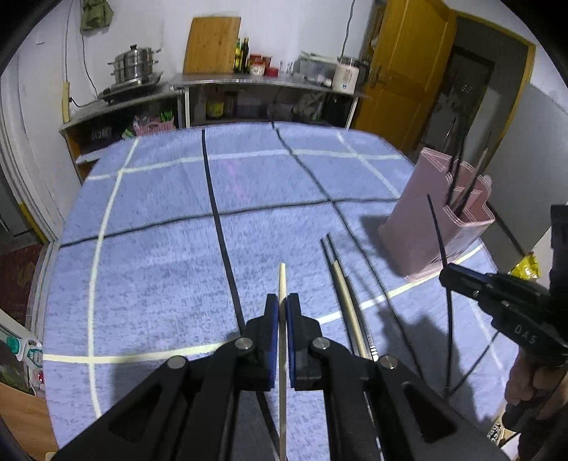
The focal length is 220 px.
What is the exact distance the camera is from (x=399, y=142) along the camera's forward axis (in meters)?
1.614

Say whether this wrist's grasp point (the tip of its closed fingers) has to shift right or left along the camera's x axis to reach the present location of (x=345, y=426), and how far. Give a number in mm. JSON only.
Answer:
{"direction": "right", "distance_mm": 17}

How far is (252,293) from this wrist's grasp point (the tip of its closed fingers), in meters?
0.086

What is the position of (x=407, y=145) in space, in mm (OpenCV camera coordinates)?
(1195, -935, 1670)

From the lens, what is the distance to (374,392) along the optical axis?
2.40 inches

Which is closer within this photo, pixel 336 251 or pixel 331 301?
pixel 331 301

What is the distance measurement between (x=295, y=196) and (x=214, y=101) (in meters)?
1.266

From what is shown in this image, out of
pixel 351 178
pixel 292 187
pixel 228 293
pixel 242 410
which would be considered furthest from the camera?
pixel 351 178

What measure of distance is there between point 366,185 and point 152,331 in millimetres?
390

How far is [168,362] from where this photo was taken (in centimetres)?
6.4

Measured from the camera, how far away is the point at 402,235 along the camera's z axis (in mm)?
254

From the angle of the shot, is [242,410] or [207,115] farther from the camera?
[207,115]

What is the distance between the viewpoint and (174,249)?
0.738 feet

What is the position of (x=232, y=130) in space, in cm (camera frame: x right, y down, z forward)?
(-10.7, -24.8, 42.6)

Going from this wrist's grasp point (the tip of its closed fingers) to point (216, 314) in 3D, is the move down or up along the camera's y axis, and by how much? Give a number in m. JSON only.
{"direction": "down", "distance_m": 0.031}

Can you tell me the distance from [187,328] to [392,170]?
49.4 centimetres

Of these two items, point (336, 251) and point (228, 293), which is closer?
point (228, 293)

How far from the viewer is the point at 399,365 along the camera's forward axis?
0.060 m

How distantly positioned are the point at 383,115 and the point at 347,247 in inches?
63.73

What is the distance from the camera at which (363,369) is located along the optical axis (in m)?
0.068

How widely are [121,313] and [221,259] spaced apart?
0.125 m

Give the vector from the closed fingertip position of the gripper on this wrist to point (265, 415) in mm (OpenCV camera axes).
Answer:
(-12, 107, 9)

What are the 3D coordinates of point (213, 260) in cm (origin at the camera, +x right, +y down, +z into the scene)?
(-7.2, 1.8, 22.6)

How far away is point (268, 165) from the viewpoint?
1.174 ft

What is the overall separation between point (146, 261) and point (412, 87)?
6.447ft

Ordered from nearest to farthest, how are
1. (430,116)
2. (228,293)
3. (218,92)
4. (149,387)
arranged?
(149,387) < (228,293) < (218,92) < (430,116)

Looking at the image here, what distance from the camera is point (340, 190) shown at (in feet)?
1.108
